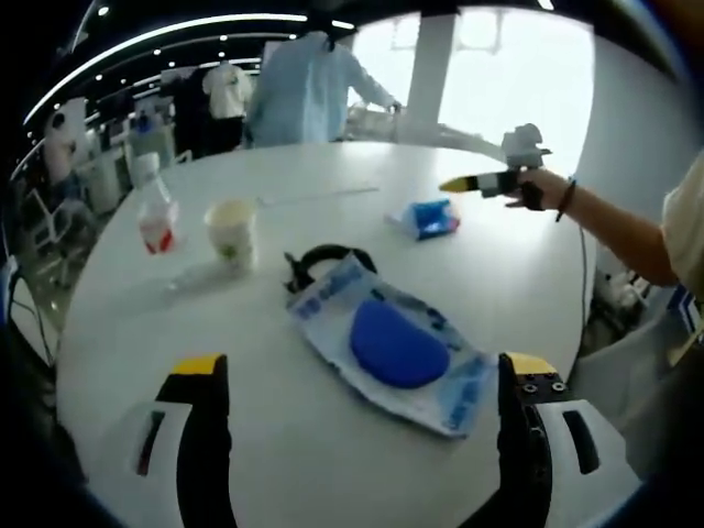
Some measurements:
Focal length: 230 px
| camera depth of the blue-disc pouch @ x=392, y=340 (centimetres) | 22.0 |
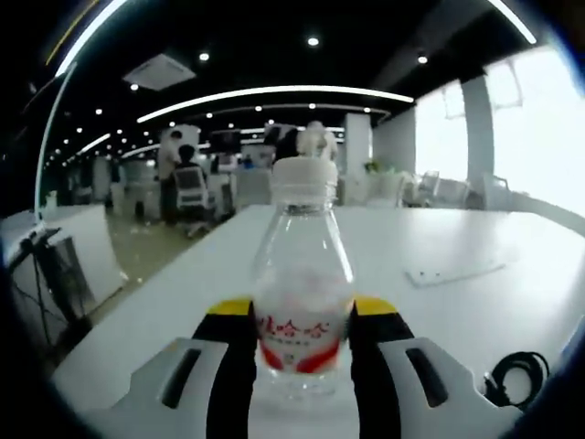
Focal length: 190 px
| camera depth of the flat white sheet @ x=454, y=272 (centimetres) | 26.8 |
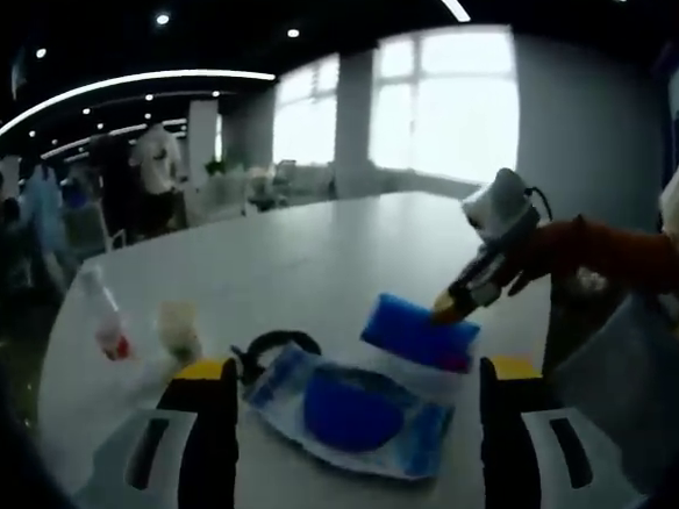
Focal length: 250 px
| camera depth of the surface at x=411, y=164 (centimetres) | 244.4 |
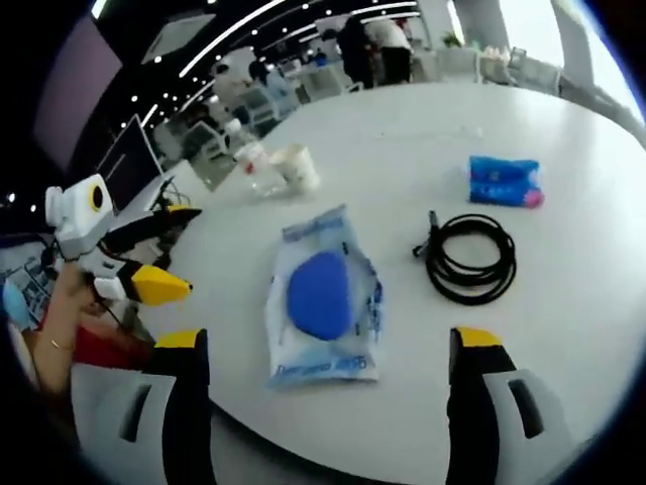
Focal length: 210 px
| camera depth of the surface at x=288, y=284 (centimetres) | 25.2 |
